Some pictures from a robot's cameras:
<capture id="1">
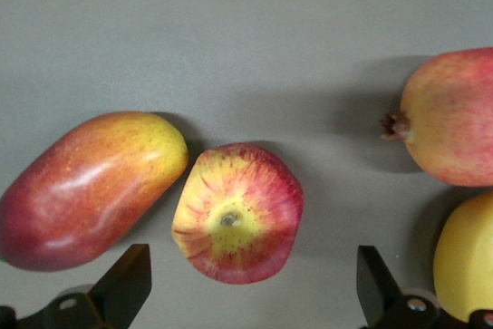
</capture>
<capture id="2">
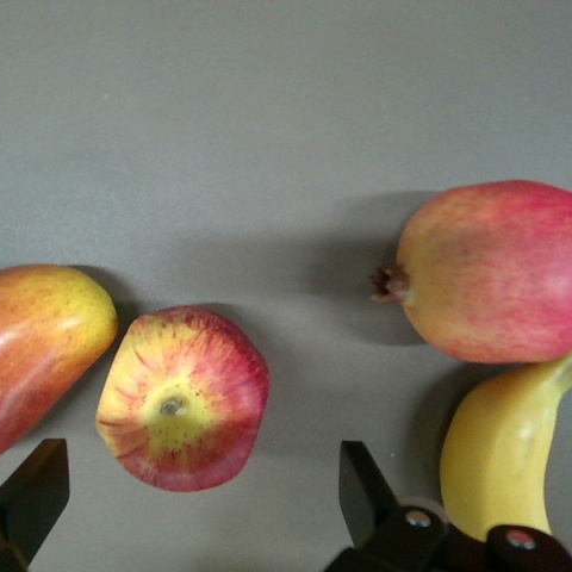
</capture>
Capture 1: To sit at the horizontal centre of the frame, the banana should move left.
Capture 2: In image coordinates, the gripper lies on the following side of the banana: left.
